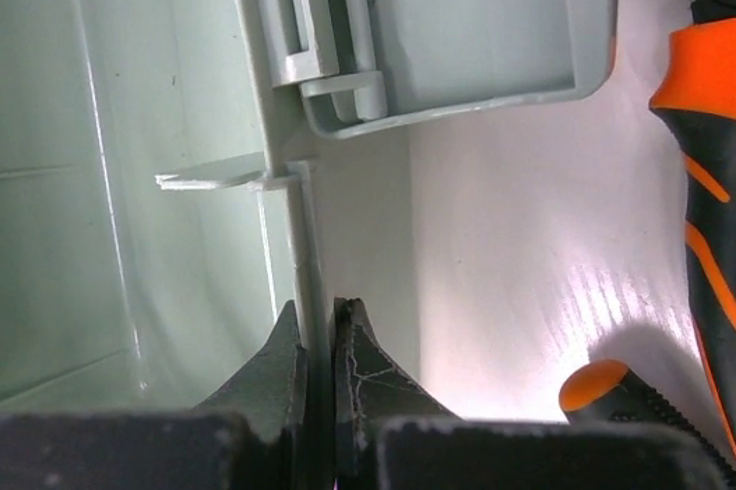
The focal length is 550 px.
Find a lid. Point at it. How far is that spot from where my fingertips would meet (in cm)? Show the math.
Where the fingertips would meet: at (324, 310), depth ≈ 14.9 cm
Lid: at (404, 17), depth ≈ 10.1 cm
Ahead = object depth - fingertip depth = 10.1 - 14.9 = -4.8 cm
Right of the fingertips ≈ 1.5 cm
Down from the fingertips ≈ -6.0 cm
Straight-line distance = sqrt(ahead^2 + right^2 + down^2) = sqrt((-4.8)^2 + 1.5^2 + (-6.0)^2) = 7.8 cm
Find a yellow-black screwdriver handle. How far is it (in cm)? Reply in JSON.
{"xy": [714, 99], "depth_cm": 12.2}
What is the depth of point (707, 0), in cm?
12.1
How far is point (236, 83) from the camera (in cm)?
20.4
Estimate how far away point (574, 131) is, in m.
0.160
